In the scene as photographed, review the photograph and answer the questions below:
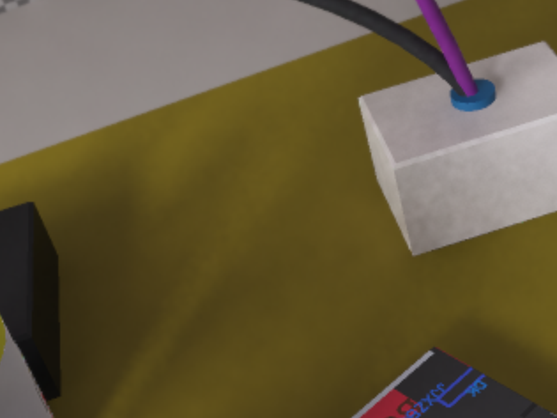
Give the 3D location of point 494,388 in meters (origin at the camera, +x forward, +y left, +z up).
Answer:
(0.472, -0.091, -0.076)

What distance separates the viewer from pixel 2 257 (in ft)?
1.94

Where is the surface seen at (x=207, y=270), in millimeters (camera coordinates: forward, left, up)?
(614, 38, -33)

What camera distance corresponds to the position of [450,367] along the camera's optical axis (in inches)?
19.20

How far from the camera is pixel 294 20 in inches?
106.83

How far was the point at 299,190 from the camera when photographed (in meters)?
0.65

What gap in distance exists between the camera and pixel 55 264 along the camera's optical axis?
640 mm

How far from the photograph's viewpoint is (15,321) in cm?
54.6

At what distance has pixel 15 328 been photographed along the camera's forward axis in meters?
0.54

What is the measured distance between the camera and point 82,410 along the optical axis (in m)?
0.55

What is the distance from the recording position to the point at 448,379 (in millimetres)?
482
